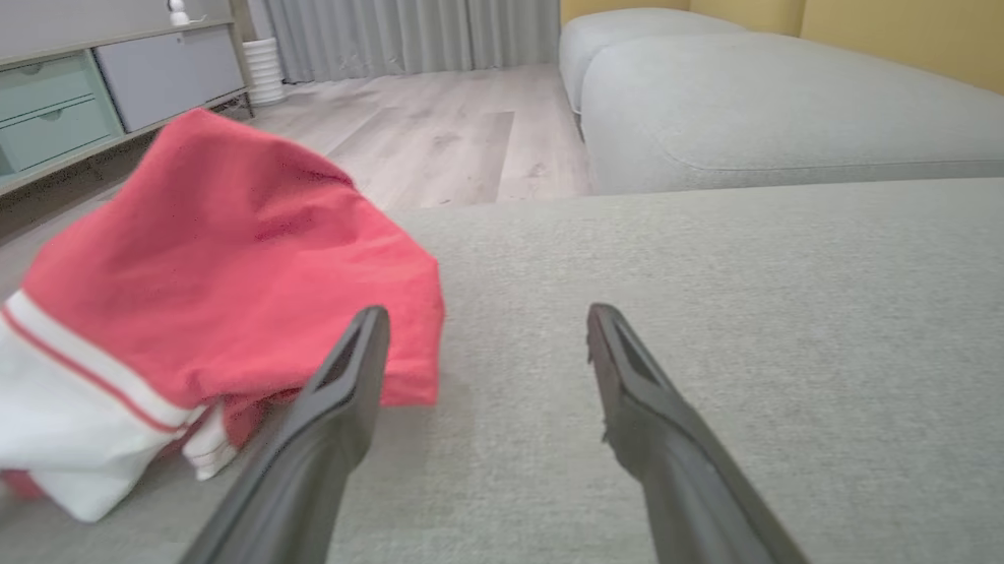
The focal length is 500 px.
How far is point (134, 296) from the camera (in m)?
0.190
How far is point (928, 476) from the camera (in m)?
0.170
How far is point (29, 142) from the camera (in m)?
1.479
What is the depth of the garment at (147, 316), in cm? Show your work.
Actual span ≈ 11.8 cm
Edge pixels: (108, 202), (204, 477)
Span in pixels = √((204 - 108)² + (477 - 202)²) = 291 px
Distance from the camera = focal length · actual span / span in pixels = 500 · 11.8 / 291 = 20.3 cm
